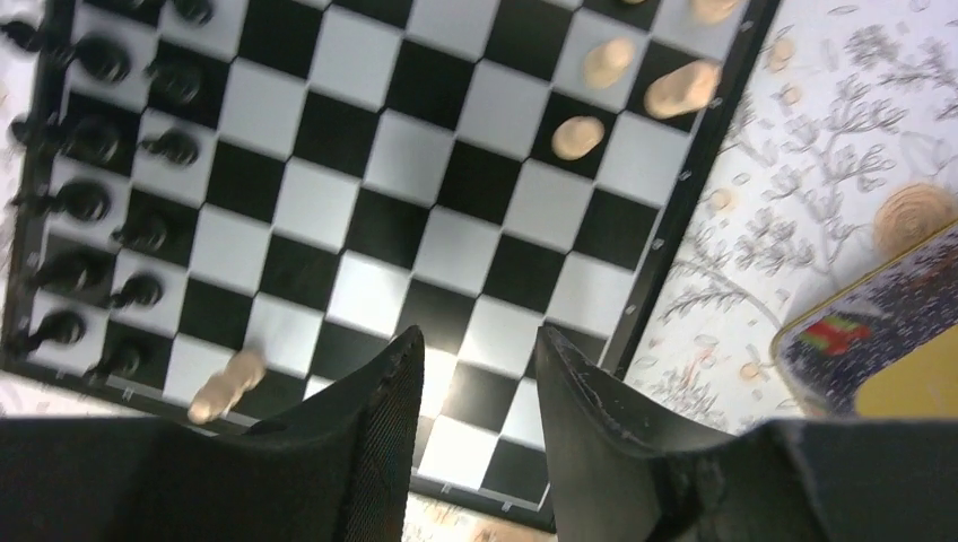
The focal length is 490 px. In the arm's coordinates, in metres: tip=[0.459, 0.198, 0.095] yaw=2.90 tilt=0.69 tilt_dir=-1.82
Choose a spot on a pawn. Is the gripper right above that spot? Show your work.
Pawn: at (141, 293)
Spot straight below the gripper: (482, 286)
Offset right in the picture ≈ -0.150 m
Offset up in the picture ≈ 0.000 m
Picture right, in the arm's axes = (cos(yaw), sin(yaw)) = (cos(2.90), sin(2.90)) = (-0.971, 0.239)
Picture up, in the arm's axes = (-sin(yaw), cos(yaw)) = (-0.239, -0.971)
Move = offset right · picture right + offset up · picture up = -0.150 · (-0.971, 0.239) + 0.000 · (-0.239, -0.971) = (0.146, -0.036) m
Goal = tip + move = (0.459, 0.198) + (0.146, -0.036) = (0.605, 0.162) m
Length of the move = √(0.146² + (-0.036)²) = 0.150 m
Lined up (within 0.02 m)? 0.150 ≥ 0.02, so no
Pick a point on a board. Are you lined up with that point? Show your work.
Board: at (381, 209)
Spot straight below the gripper: (482, 286)
Offset right in the picture ≈ -0.045 m
Offset up in the picture ≈ 0.035 m
Picture right, in the arm's axes = (cos(yaw), sin(yaw)) = (cos(2.90), sin(2.90)) = (-0.971, 0.239)
Picture up, in the arm's axes = (-sin(yaw), cos(yaw)) = (-0.239, -0.971)
Move = offset right · picture right + offset up · picture up = -0.045 · (-0.971, 0.239) + 0.035 · (-0.239, -0.971) = (0.035, -0.045) m
Goal = tip + move = (0.459, 0.198) + (0.035, -0.045) = (0.494, 0.153) m
Length of the move = √(0.035² + (-0.045)²) = 0.057 m
Lined up (within 0.02 m)? 0.057 ≥ 0.02, so no
